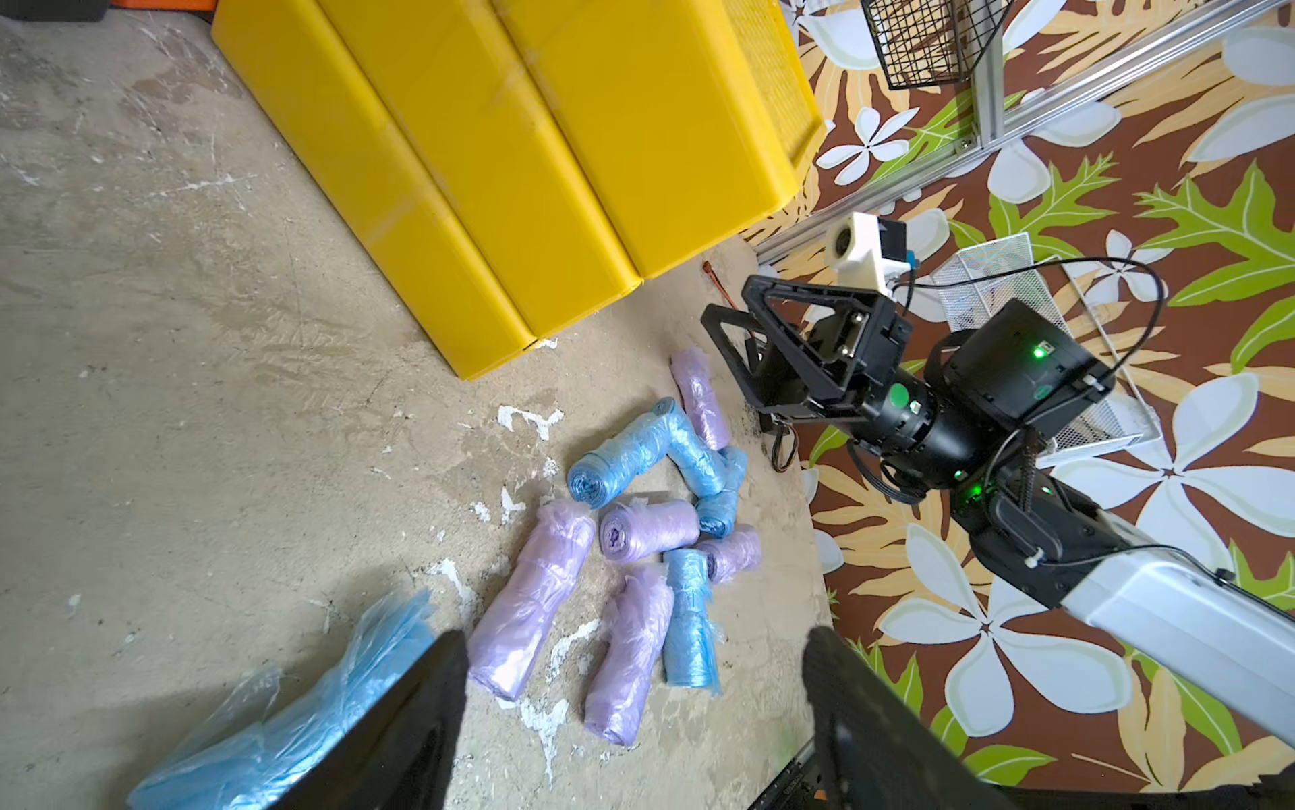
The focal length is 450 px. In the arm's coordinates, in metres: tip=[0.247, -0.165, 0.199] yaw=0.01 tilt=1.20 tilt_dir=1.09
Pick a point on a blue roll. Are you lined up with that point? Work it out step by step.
Blue roll: at (295, 708)
Where the gripper would land if lowered vertically: (309, 658)
Gap right in the picture ~ -0.009 m
Gap up in the picture ~ -0.016 m
Picture right, in the arm's axes = (cos(yaw), sin(yaw)) = (cos(0.01), sin(0.01)) = (1.000, 0.010)
Picture up, in the arm's axes = (-sin(yaw), cos(yaw)) = (-0.010, 1.000)
Move = gap right * picture right + gap up * picture up = -0.009 * (1.000, 0.010) + (-0.016) * (-0.010, 1.000) = (-0.009, -0.016) m
Goal = tip + move = (0.247, -0.165) + (-0.009, -0.016) = (0.238, -0.181) m
Length of the move = sqrt((-0.009)**2 + (-0.016)**2) = 0.018 m
Lined up (within 0.02 m)? 0.018 < 0.02, so yes
